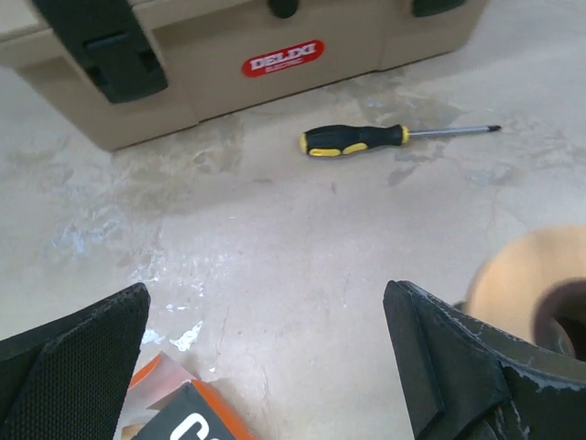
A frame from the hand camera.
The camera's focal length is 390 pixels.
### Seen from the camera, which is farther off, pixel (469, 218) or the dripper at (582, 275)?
Pixel (469, 218) lies farther out.

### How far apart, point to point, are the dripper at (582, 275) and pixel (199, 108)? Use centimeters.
My estimate is 33.8 centimeters.

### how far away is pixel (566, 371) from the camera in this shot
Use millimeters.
It's roughly 67 millimeters from the lens.

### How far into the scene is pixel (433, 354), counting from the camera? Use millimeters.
It's roughly 102 millimeters from the lens.

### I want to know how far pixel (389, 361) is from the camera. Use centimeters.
The depth is 32.2 centimeters.

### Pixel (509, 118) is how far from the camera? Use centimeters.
Roughly 40.2 centimeters.

